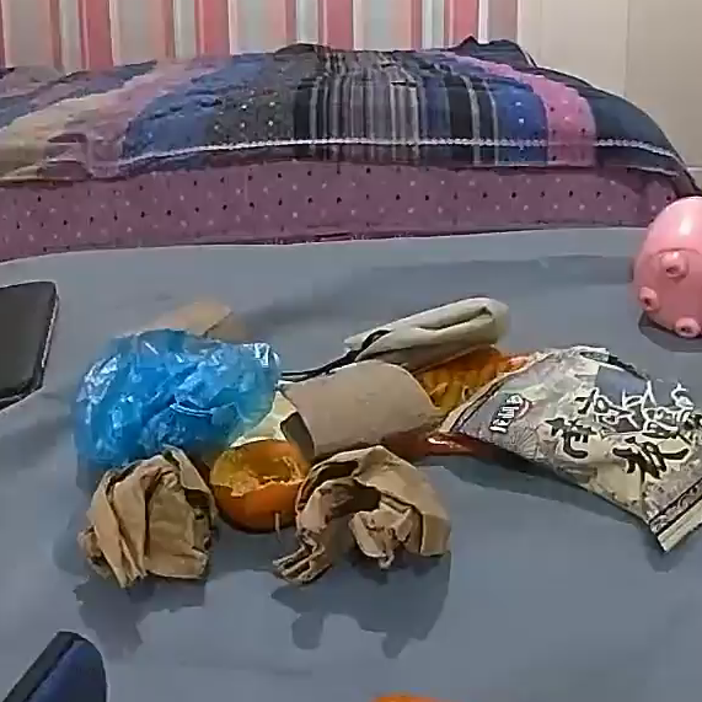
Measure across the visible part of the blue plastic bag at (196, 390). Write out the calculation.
True span ≈ 8.4 cm
Endpoints: (72, 412), (280, 376)
Apparent span = √((280 − 72)² + (412 − 376)²) = 211 px
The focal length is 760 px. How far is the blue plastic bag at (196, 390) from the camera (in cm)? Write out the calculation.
Distance from the camera = focal length × true span / apparent span = 760 × 8.4 / 211 = 30.3 cm
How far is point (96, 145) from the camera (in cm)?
122.1
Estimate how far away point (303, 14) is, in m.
2.828
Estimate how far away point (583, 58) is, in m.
2.418
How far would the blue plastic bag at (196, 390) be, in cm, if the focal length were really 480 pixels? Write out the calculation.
Distance from the camera = focal length × true span / apparent span = 480 × 8.4 / 211 = 19.1 cm
